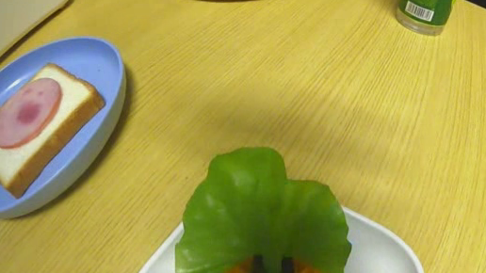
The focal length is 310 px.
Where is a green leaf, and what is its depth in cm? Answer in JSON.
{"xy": [263, 227], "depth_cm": 14.8}
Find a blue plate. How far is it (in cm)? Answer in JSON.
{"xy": [87, 57], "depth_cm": 26.7}
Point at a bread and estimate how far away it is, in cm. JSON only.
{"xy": [16, 163], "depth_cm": 17.9}
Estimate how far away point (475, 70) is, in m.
0.287
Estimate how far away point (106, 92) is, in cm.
24.4
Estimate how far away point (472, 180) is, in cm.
20.7
